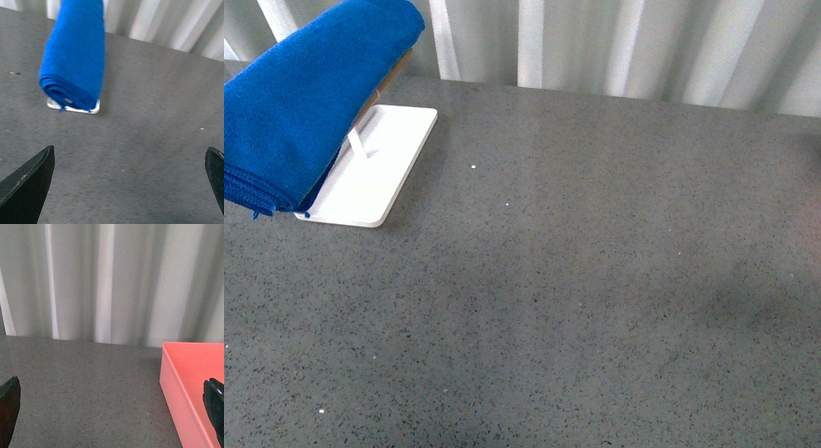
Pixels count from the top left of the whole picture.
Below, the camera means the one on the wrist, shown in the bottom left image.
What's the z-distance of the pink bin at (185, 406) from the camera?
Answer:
14.7 inches
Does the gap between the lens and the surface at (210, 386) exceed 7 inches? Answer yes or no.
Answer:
no
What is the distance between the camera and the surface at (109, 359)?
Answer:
24.7 inches
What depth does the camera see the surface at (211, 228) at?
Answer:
21.4 inches
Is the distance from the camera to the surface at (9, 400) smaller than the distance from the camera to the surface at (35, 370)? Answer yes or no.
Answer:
yes
